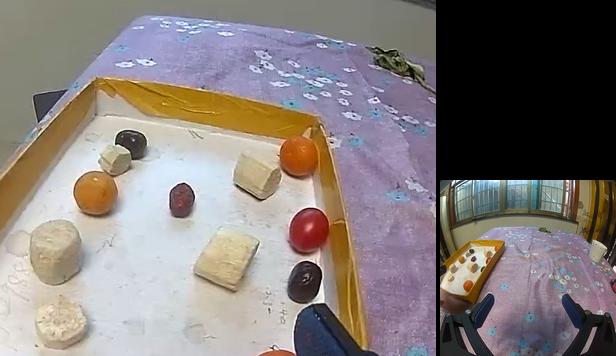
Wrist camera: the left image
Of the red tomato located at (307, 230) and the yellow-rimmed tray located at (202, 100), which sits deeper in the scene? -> the yellow-rimmed tray
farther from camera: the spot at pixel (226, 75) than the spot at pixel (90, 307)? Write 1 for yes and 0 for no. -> 1
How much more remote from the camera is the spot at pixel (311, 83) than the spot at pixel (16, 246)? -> 32.2 centimeters
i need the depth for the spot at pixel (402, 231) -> 32.2 centimeters
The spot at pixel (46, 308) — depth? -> 19.4 centimeters
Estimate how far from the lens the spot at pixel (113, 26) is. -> 135.9 centimeters
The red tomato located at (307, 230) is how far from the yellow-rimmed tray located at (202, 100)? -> 17.6 centimeters
